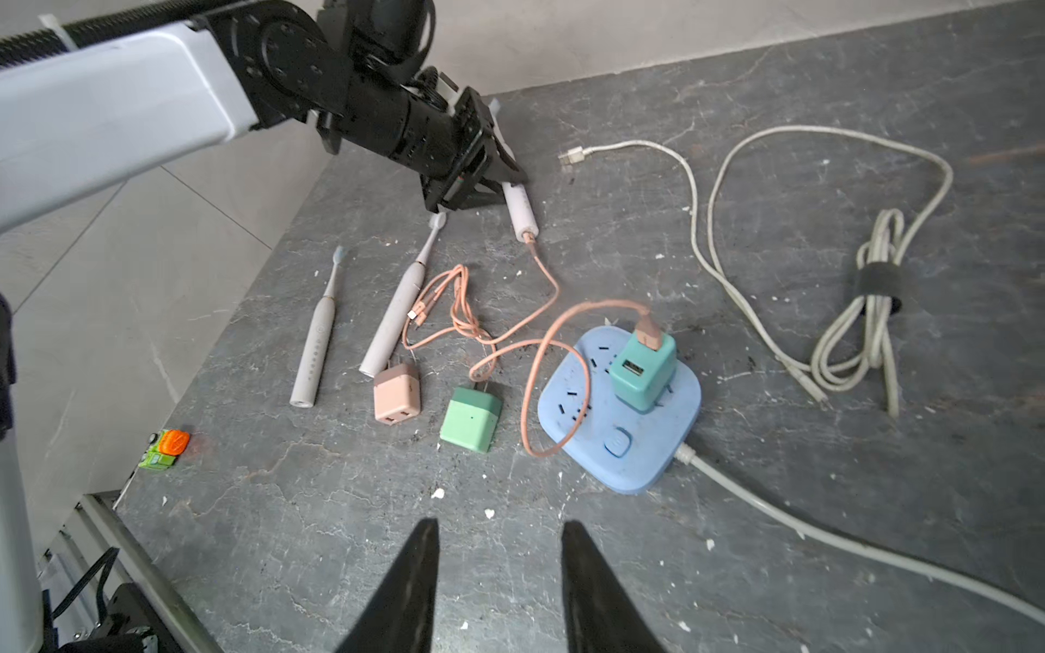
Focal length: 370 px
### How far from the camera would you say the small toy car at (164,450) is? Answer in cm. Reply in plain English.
Measured from the camera, the small toy car at (164,450) is 46.5 cm away.

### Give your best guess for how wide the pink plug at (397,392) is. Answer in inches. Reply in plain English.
Side to side, the width of the pink plug at (397,392) is about 1.7 in.

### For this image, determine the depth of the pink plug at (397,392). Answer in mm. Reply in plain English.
In camera coordinates, the pink plug at (397,392) has a depth of 347 mm.

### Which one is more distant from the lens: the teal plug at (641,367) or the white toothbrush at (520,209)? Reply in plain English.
Between the teal plug at (641,367) and the white toothbrush at (520,209), the object deeper in the scene is the white toothbrush.

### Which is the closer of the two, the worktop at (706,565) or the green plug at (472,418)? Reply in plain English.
Of the green plug at (472,418) and the worktop at (706,565), the one nearer the lens is the worktop.

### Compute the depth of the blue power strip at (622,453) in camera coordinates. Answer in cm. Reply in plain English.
The depth of the blue power strip at (622,453) is 24.5 cm.

